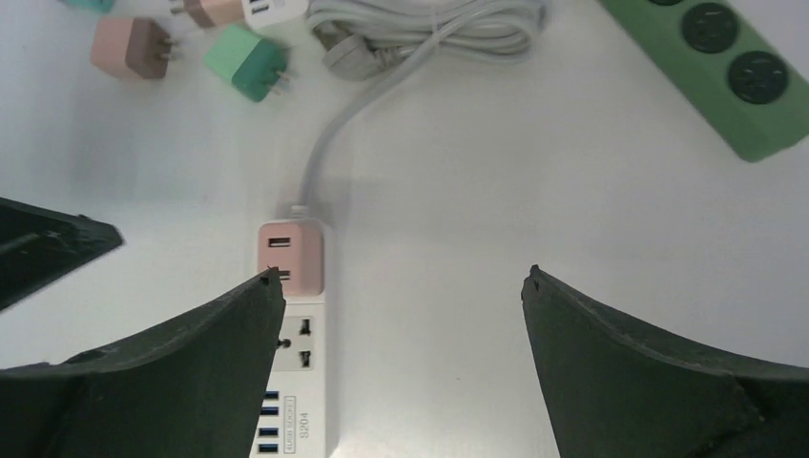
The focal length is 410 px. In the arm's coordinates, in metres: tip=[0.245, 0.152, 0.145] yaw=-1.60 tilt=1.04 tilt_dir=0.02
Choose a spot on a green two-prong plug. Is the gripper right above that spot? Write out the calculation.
Green two-prong plug: pixel (245, 57)
Spot straight below the gripper: (420, 283)
Offset right in the image ≈ -0.126 m
Offset up in the image ≈ 0.161 m
Image right, in the arm's axes = (cos(yaw), sin(yaw)) = (cos(-1.60), sin(-1.60)) = (-0.029, -1.000)
Image up, in the arm's axes = (-sin(yaw), cos(yaw)) = (1.000, -0.029)
Move = offset right × image right + offset up × image up = -0.126 × (-0.029, -1.000) + 0.161 × (1.000, -0.029) = (0.165, 0.121) m
Target = tip + move = (0.245, 0.152) + (0.165, 0.121) = (0.410, 0.273) m
Length of the move = √(0.165² + 0.121²) = 0.205 m
Lined up (within 0.02 m)? 0.205 ≥ 0.02, so no
